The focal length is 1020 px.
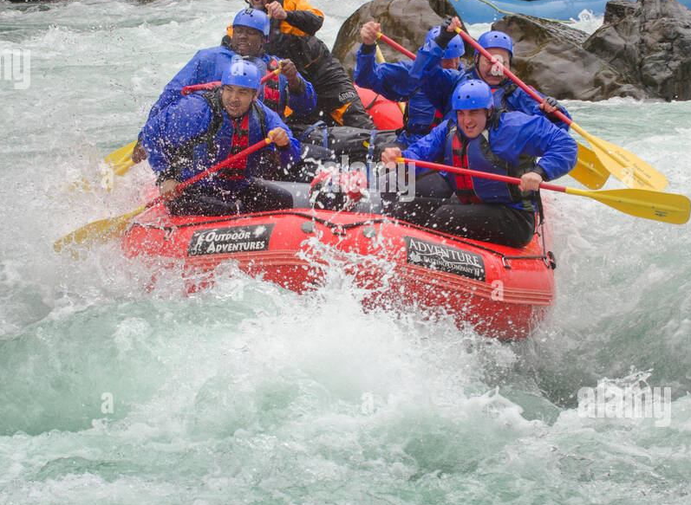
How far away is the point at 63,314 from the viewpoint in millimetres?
5356

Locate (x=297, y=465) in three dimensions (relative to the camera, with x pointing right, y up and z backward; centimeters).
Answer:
(-19, -86, -414)

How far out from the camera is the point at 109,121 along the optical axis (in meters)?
8.96

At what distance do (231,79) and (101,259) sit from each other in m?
1.24

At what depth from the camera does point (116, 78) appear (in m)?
10.3

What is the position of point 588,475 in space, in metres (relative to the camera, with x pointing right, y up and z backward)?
(0.98, -0.90, -4.11)

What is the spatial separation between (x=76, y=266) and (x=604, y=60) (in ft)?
18.5

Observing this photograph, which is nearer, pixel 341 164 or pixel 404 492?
pixel 404 492

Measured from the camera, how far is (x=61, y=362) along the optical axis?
4.84 m

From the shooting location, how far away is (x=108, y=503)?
153 inches

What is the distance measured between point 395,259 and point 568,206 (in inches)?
100

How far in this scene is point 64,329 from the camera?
511 cm

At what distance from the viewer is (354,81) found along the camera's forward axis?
24.9 ft

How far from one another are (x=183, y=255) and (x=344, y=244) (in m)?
0.85

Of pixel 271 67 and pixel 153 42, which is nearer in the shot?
pixel 271 67

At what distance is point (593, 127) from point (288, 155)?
3.41 meters

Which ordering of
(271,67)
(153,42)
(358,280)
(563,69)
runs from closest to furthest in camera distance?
(358,280)
(271,67)
(563,69)
(153,42)

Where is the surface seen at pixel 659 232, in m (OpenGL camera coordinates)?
(2.03, 0.13, -6.55)

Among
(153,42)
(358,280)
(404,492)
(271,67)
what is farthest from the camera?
(153,42)

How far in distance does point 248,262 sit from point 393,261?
0.74m

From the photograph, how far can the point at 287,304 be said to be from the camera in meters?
5.12

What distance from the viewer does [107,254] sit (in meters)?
5.58

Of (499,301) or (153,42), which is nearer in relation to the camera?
(499,301)
